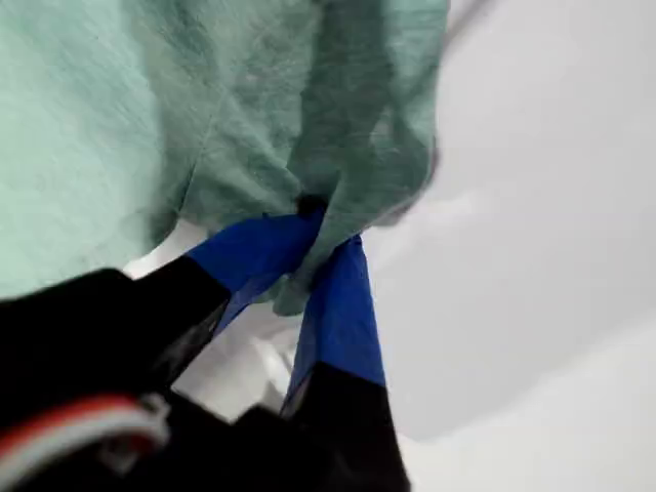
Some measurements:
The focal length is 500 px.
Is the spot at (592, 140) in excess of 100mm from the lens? yes
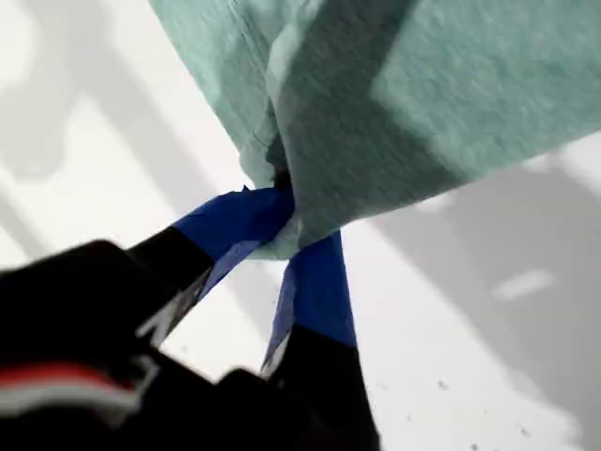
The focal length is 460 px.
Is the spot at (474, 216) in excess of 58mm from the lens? yes
